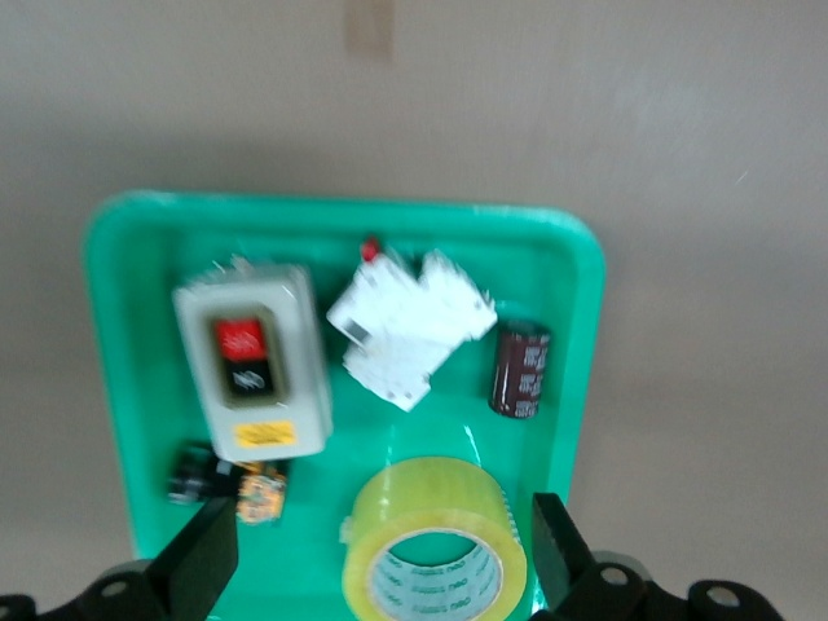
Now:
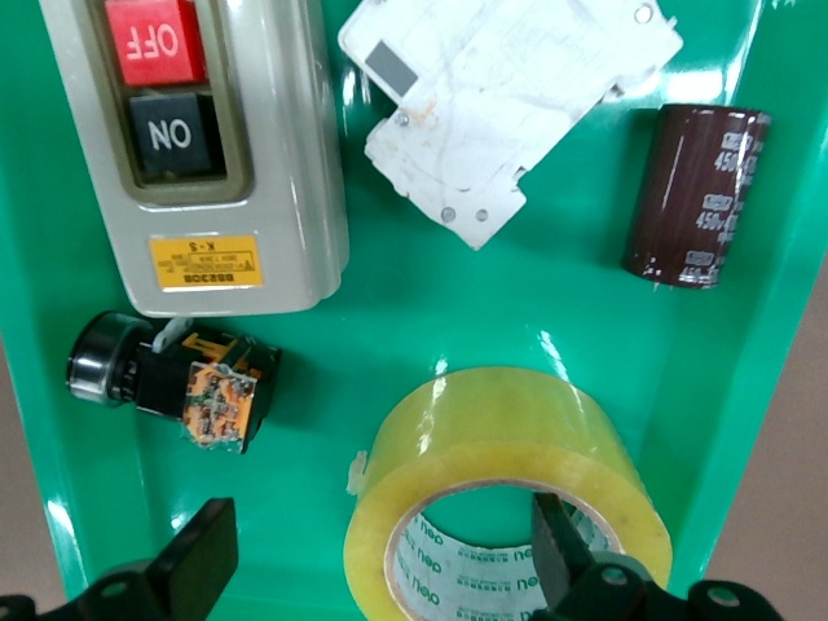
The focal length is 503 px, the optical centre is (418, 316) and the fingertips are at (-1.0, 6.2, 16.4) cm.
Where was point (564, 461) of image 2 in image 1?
[463, 516]
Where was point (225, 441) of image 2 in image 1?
[265, 520]
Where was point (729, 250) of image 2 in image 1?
[540, 396]
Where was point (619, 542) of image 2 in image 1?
[497, 557]
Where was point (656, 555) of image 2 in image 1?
[518, 562]
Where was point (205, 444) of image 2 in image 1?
[252, 523]
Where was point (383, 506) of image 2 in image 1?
[364, 551]
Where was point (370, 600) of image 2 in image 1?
[359, 607]
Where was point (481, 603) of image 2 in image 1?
[427, 601]
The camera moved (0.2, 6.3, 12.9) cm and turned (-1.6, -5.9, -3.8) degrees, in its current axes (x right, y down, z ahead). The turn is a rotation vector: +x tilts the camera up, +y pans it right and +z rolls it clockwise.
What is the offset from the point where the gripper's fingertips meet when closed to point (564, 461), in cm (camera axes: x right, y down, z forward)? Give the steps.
Same point in image 1: (463, 516)
Lens distortion: small
With the camera's turn undone = (463, 516) rotated by (1.6, 5.9, 3.8) degrees = (502, 507)
Disparity in x = 502 - 564 = -62 px
Pixels from centre = 502 - 418 = 84 px
Depth = (focal length × move right - pixels from centre × move ahead) / disparity = (503 × 0.2 - 84 × 12.9) / (-62) = (100.6 - 1083.6) / (-62) = -983 / (-62) = 15.9 cm
Right of the camera = (x - centre x) × depth / focal length = (564 - 418) × 15.9 / 503 = 4.6 cm
Down from the camera = (y - centre y) × depth / focal length = (461 - 316) × 15.9 / 503 = 4.6 cm
From the fingertips = (right, down, depth) - fingertips = (4.6, 4.6, 15.9) - (-1.0, 6.2, 16.4) = (5.6, -1.6, -0.5) cm
Would closing now pinch that exact spot? no
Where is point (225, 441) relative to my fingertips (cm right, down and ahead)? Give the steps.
Same point in image 1: (265, 520)
Lens distortion: small
With the camera's turn undone = (265, 520) rotated by (1.6, 5.9, 3.8) degrees = (309, 490)
Disparity in x = 309 - 225 = 84 px
Pixels from centre = 309 - 418 = -109 px
Depth = (focal length × move right - pixels from centre × move ahead) / disparity = (503 × 0.2 - (-109) × 12.9) / 84 = (100.6 - (-1406.1)) / 84 = 1506.7 / 84 = 17.9 cm
Right of the camera = (x - centre x) × depth / focal length = (225 - 418) × 17.9 / 503 = -6.9 cm
Down from the camera = (y - centre y) × depth / focal length = (441 - 316) × 17.9 / 503 = 4.4 cm
From the fingertips = (right, down, depth) - fingertips = (-6.9, 4.4, 17.9) - (-1.0, 6.2, 16.4) = (-5.9, -1.8, 1.5) cm
Would closing now pinch that exact spot? no
